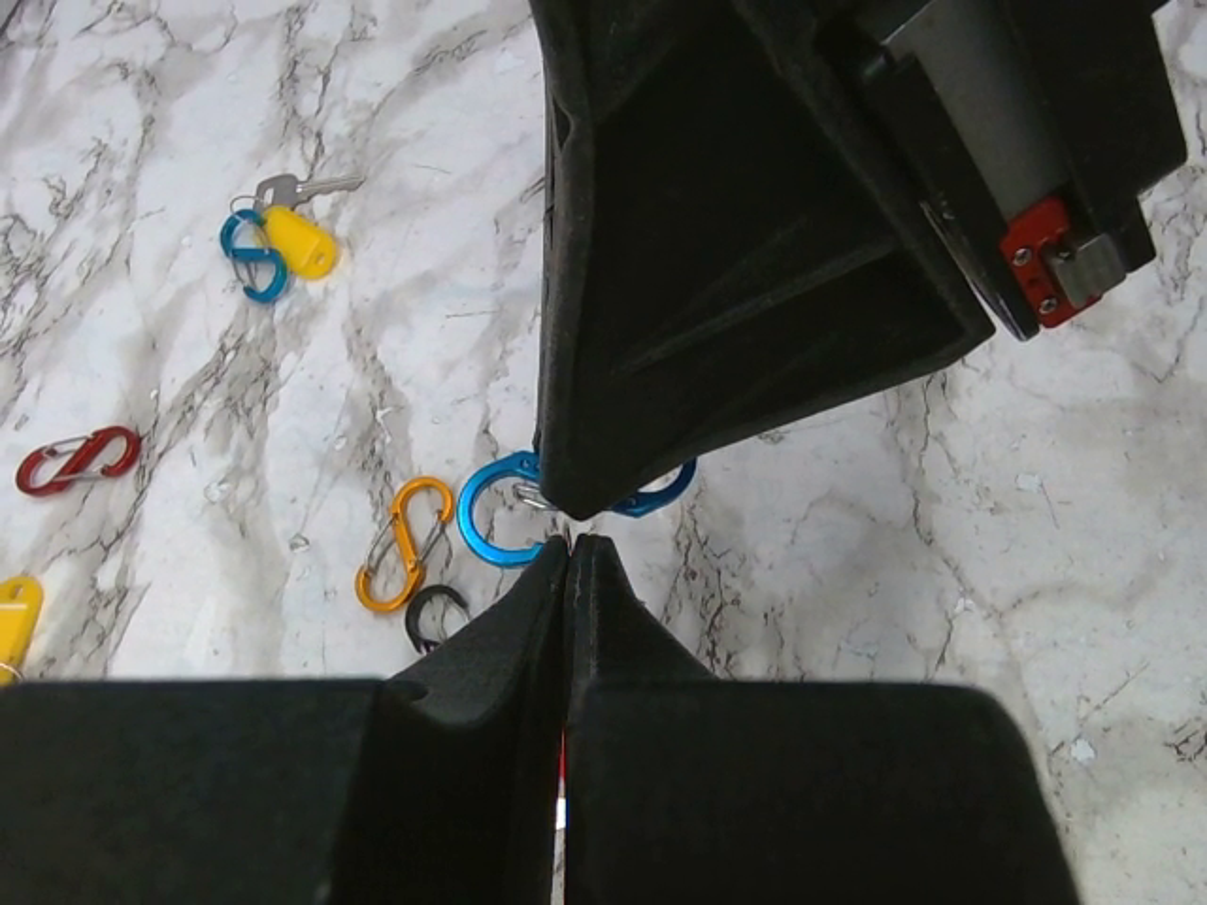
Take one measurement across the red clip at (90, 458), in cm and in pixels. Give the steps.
True span ~ 5.5 cm
Endpoints: (15, 480), (140, 444)
Span in the image = sqrt((140 - 15)**2 + (480 - 444)**2) = 130 px
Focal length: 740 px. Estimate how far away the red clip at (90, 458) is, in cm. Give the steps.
Depth = focal length * true span / span in the image = 740 * 5.5 / 130 = 31.3 cm
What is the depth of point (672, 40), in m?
0.081
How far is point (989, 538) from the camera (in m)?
0.238
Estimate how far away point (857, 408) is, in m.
0.261
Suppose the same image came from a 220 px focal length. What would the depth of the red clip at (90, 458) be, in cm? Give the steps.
Depth = focal length * true span / span in the image = 220 * 5.5 / 130 = 9.3 cm
